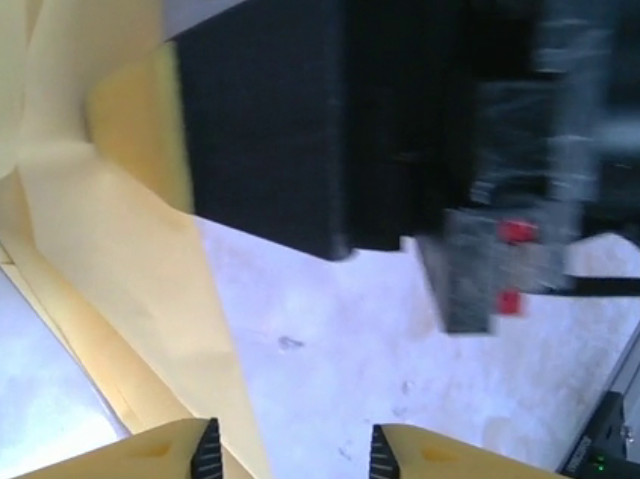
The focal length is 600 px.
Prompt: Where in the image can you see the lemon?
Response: I can't spot any lemon.

